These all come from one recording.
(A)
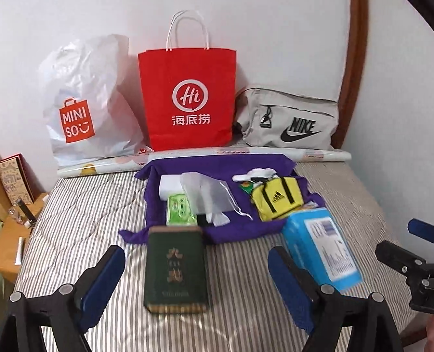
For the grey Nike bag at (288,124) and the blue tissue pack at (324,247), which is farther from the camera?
The grey Nike bag.
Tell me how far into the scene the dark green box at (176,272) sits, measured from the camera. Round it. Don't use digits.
Nine inches.
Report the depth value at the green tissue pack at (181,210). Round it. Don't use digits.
Thirteen inches.
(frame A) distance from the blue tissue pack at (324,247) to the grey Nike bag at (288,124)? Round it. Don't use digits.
Fourteen inches.
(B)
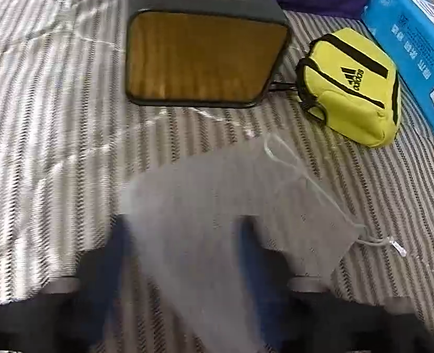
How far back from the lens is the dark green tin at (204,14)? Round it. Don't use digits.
Five inches.
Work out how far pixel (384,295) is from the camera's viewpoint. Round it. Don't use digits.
Six inches.
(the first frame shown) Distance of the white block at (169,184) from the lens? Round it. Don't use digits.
Fifteen inches.
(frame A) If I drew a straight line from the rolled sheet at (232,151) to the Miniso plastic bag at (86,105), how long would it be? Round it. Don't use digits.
Fourteen inches.
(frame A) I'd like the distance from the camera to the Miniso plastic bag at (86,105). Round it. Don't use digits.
Fourteen inches.
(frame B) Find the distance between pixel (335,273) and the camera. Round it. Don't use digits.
Six inches.
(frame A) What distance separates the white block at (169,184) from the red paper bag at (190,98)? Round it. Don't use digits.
Nine inches.
